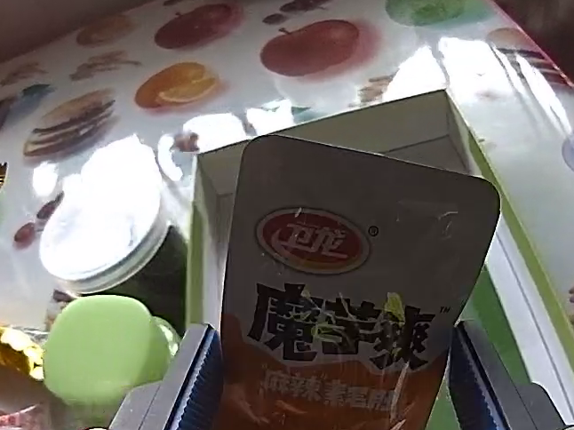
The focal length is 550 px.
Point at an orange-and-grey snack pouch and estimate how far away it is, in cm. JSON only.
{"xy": [354, 256], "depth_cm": 11.0}
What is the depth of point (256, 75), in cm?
42.0
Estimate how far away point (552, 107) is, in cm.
31.4
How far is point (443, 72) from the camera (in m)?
0.36
